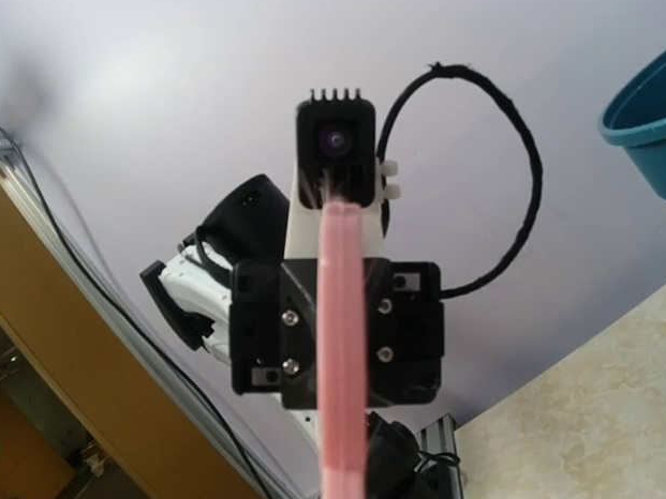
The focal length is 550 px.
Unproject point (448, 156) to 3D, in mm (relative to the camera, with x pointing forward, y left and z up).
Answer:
(687, -148, 119)

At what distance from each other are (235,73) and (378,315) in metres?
0.524

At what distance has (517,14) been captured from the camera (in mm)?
635

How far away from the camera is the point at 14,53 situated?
682 mm

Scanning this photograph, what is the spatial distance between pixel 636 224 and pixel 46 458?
5.006 meters

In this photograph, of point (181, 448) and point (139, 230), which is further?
point (181, 448)

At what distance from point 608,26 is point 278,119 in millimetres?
442

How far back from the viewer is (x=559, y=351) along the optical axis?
0.738m

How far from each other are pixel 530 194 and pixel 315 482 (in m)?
0.531

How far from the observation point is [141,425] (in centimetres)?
147.7

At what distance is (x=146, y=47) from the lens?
66.9cm

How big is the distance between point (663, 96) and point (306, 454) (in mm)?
665

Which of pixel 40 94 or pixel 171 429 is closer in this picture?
pixel 40 94

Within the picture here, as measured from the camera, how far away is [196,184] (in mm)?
709

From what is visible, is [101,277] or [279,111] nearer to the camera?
[279,111]

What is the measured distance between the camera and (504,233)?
2.311 feet

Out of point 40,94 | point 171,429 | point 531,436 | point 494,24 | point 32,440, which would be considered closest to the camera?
point 531,436

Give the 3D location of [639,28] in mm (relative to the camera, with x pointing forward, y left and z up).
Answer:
(624, -397, 286)

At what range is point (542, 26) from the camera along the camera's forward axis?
63.6 centimetres

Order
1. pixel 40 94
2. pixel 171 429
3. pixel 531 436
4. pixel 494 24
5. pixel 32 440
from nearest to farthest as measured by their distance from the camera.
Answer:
1. pixel 531 436
2. pixel 494 24
3. pixel 40 94
4. pixel 171 429
5. pixel 32 440

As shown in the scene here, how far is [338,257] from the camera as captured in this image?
0.395 ft

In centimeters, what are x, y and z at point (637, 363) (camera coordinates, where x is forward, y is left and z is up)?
(55.8, -34.0, -12.7)

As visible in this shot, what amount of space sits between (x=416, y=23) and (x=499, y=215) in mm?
268
